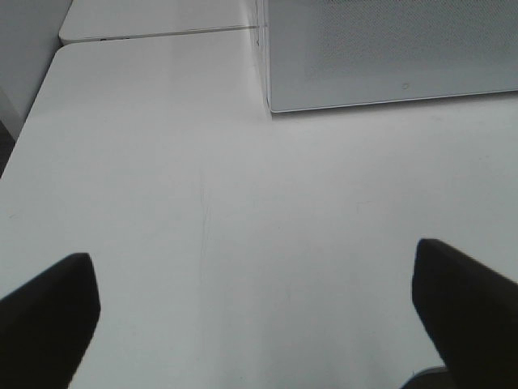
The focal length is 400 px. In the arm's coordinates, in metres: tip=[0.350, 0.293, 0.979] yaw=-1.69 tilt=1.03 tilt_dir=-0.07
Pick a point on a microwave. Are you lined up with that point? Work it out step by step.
Microwave: pixel (329, 53)
Where the gripper would land, going straight down: below the image
Error right in the image ≈ 0.076 m
Error up in the image ≈ 0.352 m
Image right, in the arm's axes = (cos(yaw), sin(yaw)) = (cos(-1.69), sin(-1.69)) = (-0.119, -0.993)
Image up, in the arm's axes = (-sin(yaw), cos(yaw)) = (0.993, -0.119)
Move = error right · image right + error up · image up = 0.076 · (-0.119, -0.993) + 0.352 · (0.993, -0.119) = (0.340, -0.117) m
New position = tip + move = (0.350, 0.293) + (0.340, -0.117) = (0.690, 0.176) m
Distance to move = √(0.340² + (-0.117)²) = 0.360 m
Lined up (within 0.02 m)? 0.360 ≥ 0.02, so no
